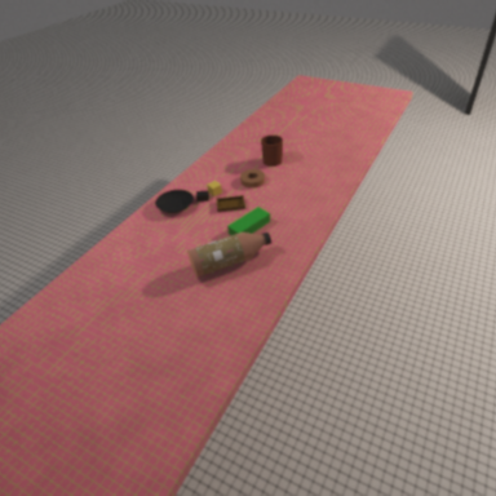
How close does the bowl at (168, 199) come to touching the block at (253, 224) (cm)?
14.5
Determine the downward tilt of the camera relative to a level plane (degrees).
43
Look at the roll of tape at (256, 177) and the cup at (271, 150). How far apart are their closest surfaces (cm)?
5.6
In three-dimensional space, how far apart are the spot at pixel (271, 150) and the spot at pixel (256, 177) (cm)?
9.5
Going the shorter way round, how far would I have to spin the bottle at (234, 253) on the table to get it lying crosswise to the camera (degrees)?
23
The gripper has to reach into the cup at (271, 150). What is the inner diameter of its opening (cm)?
5.9
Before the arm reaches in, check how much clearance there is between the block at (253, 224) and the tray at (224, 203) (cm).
4.4
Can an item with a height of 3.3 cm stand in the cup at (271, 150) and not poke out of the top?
Yep.
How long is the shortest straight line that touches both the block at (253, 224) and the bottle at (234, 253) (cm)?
2.0
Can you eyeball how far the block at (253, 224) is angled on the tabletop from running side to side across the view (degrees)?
43
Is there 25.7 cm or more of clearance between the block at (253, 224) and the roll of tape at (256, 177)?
Nope.
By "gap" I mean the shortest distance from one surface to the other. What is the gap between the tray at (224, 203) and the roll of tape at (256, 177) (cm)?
5.4
